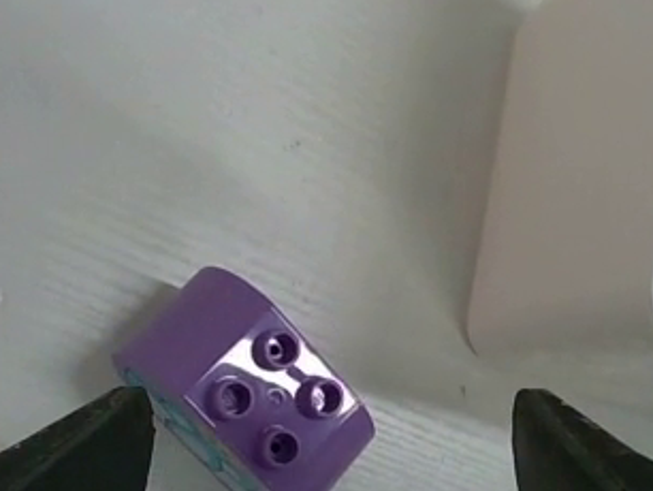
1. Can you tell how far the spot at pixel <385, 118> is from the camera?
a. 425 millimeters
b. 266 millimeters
b. 266 millimeters
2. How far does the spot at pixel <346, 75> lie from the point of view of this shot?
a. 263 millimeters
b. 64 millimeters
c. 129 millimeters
a. 263 millimeters
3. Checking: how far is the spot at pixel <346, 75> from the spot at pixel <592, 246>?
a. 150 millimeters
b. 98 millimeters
b. 98 millimeters
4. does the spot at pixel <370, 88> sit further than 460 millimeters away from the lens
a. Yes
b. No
b. No
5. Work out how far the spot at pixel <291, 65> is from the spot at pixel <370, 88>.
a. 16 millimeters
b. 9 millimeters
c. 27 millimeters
c. 27 millimeters
